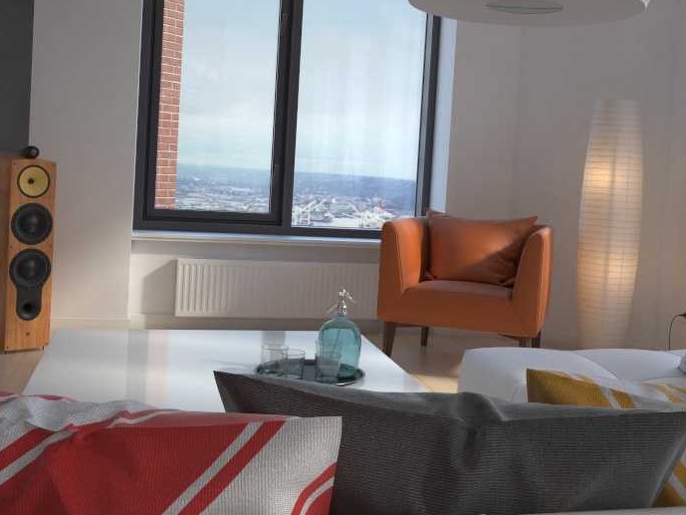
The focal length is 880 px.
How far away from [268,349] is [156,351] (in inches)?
18.8

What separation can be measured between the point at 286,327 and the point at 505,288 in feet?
5.15

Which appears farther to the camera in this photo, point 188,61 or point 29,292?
point 188,61

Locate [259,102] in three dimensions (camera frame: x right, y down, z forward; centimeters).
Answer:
(-55, -103, 583)

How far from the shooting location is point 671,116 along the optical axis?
5.18 m

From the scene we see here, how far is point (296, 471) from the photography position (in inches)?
34.4

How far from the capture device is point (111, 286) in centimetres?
532

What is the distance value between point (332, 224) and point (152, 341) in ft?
10.1

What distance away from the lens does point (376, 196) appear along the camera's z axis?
6075 millimetres

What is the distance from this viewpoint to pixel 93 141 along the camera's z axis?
520cm

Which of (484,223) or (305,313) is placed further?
(305,313)

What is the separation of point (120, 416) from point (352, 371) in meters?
1.72

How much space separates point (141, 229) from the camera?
5.65 metres

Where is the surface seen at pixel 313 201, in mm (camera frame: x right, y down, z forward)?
(-201, -379, 5985)

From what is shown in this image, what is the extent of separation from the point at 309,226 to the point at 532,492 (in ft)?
16.5

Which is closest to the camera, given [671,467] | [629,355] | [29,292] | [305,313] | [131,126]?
[671,467]

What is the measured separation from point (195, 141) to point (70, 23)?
3.57 feet

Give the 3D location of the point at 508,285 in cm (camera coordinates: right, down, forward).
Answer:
(91, 15, 485)

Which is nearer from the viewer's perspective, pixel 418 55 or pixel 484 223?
pixel 484 223

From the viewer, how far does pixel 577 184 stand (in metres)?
5.53

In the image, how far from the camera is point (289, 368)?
8.36 feet

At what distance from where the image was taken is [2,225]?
4624 millimetres

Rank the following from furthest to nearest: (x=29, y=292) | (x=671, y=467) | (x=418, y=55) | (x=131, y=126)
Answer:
(x=418, y=55) → (x=131, y=126) → (x=29, y=292) → (x=671, y=467)
